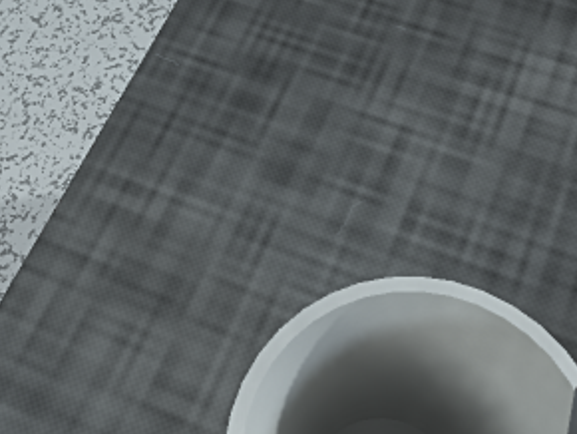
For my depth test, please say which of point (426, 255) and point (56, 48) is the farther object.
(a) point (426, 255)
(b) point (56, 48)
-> (b)
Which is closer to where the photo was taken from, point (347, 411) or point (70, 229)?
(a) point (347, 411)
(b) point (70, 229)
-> (a)
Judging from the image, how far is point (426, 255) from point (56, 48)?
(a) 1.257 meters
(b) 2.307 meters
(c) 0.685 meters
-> (a)
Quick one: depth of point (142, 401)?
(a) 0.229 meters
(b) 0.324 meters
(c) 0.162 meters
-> (a)
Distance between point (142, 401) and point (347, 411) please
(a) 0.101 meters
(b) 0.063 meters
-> (b)
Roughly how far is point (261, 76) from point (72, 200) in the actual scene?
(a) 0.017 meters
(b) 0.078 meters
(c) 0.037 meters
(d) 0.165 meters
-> (b)
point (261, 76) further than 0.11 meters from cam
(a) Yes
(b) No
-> (a)
